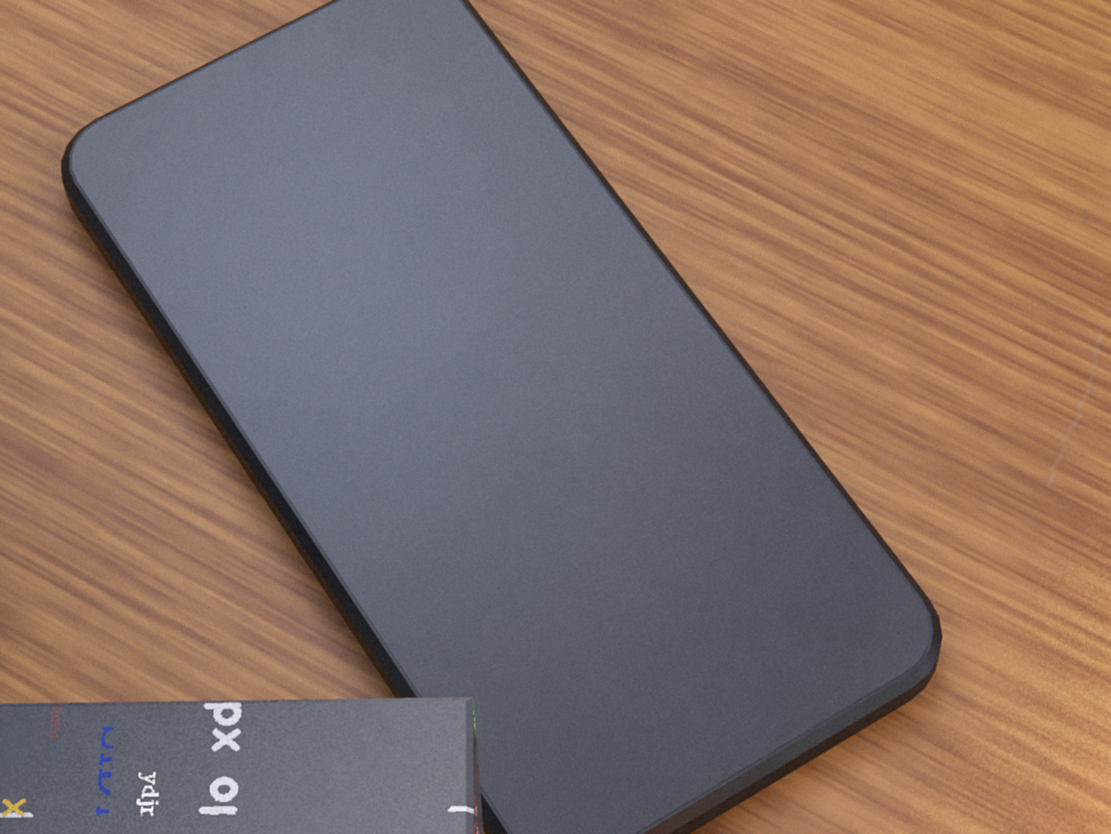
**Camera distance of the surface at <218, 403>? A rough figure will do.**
0.47 m.

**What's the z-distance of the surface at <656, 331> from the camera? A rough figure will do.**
0.47 m.

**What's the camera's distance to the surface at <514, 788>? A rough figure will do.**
0.44 m.

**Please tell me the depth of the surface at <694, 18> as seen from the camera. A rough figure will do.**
0.51 m.

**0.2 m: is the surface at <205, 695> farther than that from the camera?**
Yes.

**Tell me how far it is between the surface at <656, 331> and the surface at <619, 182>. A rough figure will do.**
0.03 m.

